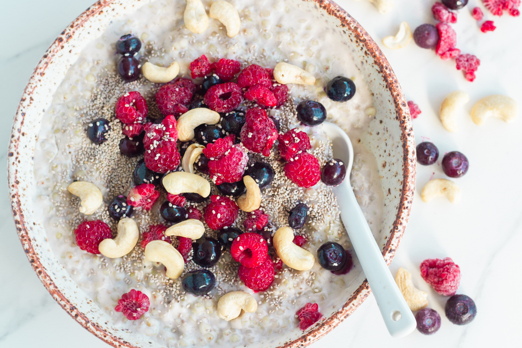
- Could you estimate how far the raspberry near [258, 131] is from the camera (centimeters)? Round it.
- around 25 centimeters
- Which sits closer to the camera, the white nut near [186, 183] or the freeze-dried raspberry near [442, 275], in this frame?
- the white nut
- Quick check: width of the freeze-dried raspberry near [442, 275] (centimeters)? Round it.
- around 2 centimeters
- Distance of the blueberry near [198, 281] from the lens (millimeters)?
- around 254 millimeters
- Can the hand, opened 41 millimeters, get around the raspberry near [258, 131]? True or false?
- true
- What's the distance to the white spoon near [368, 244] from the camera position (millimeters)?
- around 253 millimeters
